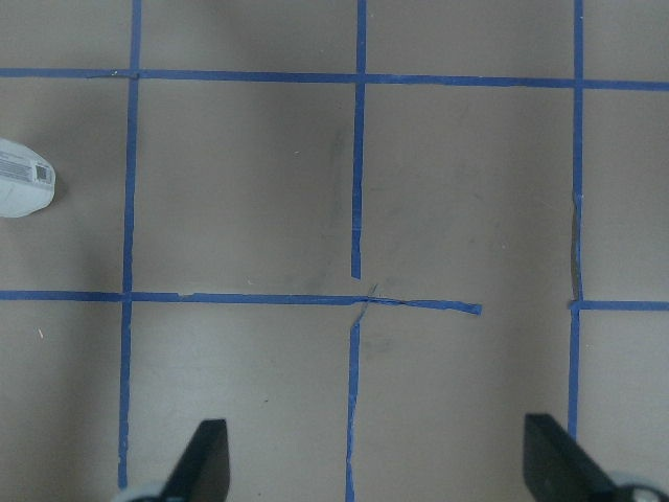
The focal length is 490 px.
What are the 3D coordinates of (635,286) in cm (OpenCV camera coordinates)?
(32.3, 3.6, 52.3)

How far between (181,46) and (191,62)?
20mm

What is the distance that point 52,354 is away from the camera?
516 millimetres

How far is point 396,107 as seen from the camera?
1.706 ft

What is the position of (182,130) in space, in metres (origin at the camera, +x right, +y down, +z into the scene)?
(-0.163, -0.131, 0.517)

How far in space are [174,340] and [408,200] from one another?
0.956 feet

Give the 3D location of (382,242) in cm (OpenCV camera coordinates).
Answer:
(5.0, -1.1, 52.0)

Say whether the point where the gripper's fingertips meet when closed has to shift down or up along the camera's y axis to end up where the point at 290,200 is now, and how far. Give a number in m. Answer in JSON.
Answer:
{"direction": "up", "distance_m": 0.114}

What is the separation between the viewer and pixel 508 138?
20.53 inches

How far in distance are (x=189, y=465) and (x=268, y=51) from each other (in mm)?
482

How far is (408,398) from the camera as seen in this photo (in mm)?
521

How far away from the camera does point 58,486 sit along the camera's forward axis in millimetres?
517

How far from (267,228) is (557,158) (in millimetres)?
321

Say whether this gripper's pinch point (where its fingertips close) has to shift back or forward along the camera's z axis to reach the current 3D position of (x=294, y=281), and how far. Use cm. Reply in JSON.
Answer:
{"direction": "forward", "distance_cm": 35.9}

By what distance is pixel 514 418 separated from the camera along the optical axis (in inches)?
20.57

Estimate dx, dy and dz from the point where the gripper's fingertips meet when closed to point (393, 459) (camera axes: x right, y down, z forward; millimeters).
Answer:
(50, 164, 361)

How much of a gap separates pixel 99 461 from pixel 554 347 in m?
0.503

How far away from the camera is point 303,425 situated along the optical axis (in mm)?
520

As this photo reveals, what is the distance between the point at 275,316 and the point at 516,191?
0.956 feet

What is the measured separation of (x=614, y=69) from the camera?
1.713ft

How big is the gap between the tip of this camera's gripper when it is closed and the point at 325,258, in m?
0.363

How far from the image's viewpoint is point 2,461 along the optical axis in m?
0.516
